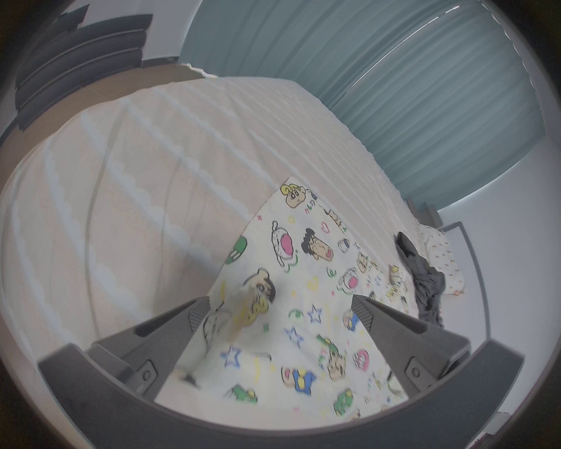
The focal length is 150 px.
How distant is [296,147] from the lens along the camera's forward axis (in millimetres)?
336

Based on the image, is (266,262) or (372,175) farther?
(372,175)

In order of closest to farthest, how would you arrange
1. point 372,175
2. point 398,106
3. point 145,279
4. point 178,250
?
point 145,279, point 178,250, point 372,175, point 398,106

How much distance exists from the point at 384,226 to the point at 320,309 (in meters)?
0.44

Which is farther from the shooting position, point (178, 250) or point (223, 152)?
point (223, 152)

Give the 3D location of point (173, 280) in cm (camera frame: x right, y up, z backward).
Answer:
(-9.5, -5.0, -11.4)

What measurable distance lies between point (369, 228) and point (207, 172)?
409 mm

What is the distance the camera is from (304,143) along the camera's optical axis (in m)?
0.37

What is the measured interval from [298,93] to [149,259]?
3.078ft

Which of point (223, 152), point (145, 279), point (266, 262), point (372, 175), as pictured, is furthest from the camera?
point (372, 175)

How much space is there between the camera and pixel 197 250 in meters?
0.14

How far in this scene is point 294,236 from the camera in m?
0.21

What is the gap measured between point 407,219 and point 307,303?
1.07 m

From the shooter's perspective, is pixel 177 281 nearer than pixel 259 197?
Yes

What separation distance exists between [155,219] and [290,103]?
60.8 cm

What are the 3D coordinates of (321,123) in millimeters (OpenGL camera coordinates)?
(184, 437, -569)

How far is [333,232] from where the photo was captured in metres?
0.27

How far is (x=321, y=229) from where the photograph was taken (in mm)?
252

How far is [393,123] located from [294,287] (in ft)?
4.91

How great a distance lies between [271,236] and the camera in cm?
19.2

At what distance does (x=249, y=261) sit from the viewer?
16.1 cm

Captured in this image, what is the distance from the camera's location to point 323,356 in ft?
0.50

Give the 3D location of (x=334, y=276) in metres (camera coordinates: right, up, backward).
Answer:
(0.088, -0.082, -0.224)
